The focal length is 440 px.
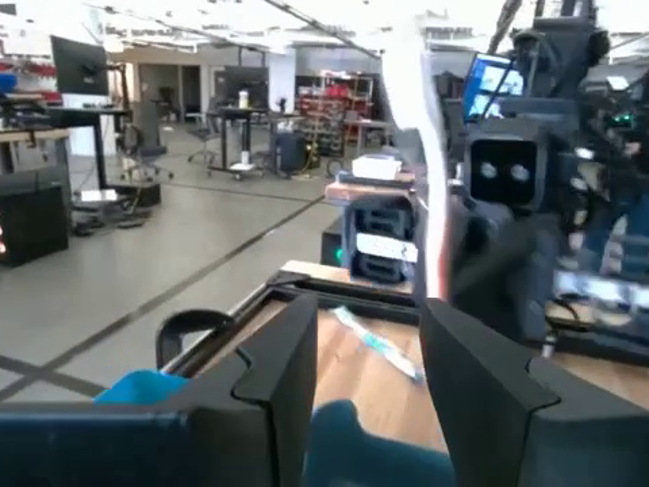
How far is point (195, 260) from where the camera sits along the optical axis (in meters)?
3.371

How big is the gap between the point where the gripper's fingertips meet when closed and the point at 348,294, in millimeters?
639

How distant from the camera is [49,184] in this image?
339.9cm

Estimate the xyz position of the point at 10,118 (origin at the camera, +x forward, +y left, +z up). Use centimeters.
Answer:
(355.2, 253.6, 100.9)

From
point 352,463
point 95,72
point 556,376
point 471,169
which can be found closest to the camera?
point 556,376

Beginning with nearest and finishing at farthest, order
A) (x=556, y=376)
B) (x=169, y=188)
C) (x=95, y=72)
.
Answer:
(x=556, y=376), (x=95, y=72), (x=169, y=188)

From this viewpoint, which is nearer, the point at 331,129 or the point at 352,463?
the point at 352,463

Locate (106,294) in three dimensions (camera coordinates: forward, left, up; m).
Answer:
(2.754, 1.368, -0.318)

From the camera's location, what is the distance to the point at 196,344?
566 millimetres

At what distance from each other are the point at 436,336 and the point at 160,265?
3.371 m

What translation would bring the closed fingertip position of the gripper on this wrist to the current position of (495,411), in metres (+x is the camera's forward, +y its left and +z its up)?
(-0.040, -0.015, -0.007)

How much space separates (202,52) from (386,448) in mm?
6311

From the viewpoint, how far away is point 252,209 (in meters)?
4.805

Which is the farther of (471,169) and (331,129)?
(331,129)

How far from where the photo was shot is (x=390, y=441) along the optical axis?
36.8cm

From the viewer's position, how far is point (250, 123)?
6.093 m

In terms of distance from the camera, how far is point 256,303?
0.692 meters

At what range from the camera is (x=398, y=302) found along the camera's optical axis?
71.5 centimetres

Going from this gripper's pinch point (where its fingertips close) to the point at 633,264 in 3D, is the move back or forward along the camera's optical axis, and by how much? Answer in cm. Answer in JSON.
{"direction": "forward", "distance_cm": 10.6}

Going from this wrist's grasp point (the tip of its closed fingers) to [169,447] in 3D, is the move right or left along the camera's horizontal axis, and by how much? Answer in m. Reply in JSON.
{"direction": "left", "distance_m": 0.024}

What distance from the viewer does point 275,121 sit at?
6.049m

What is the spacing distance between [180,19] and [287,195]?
274.0 cm

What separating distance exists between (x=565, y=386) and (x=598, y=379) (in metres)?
0.603

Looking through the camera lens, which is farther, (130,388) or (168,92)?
(168,92)

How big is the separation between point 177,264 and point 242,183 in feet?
9.145

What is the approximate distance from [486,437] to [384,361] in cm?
52.1

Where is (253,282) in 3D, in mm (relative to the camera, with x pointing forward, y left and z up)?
(2999, 483, -263)
